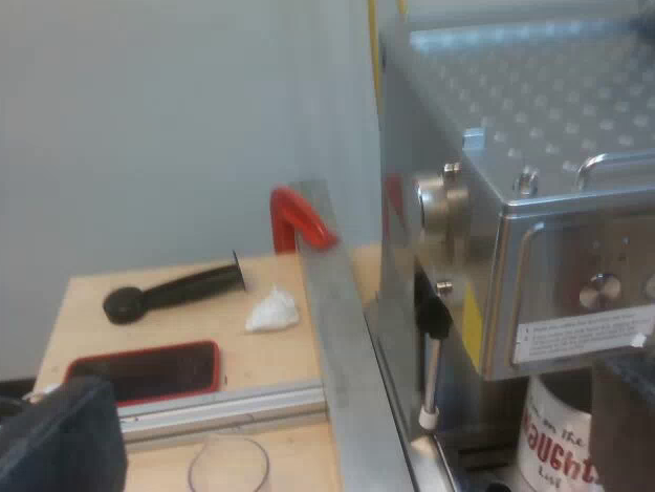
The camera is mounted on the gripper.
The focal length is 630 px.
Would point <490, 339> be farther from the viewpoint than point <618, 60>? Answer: No
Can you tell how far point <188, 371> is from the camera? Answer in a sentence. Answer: The scene depth at point <188, 371> is 0.610 meters.
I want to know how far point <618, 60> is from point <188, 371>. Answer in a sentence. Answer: Point <618, 60> and point <188, 371> are 0.447 meters apart.
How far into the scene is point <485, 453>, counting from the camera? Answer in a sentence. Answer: The range from the camera to point <485, 453> is 0.470 meters.
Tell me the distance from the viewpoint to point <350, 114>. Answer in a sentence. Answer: In camera coordinates, point <350, 114> has a depth of 0.872 meters.
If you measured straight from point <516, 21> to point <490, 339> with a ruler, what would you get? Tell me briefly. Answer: Straight-line distance, point <516, 21> to point <490, 339>: 0.243 meters.
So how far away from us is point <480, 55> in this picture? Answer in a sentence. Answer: Point <480, 55> has a depth from the camera of 0.400 meters.
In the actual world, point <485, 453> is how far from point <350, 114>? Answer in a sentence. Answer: The distance of point <485, 453> from point <350, 114> is about 0.529 meters.
